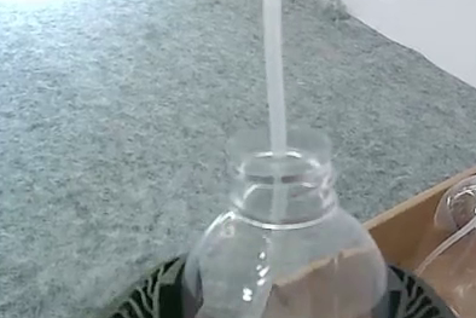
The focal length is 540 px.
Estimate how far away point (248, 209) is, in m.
0.111
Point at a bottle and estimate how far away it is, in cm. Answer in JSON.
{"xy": [285, 308], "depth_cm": 10.8}
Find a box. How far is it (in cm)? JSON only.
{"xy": [398, 230], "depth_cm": 28.8}
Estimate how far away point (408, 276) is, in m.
0.117
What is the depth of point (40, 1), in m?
0.463
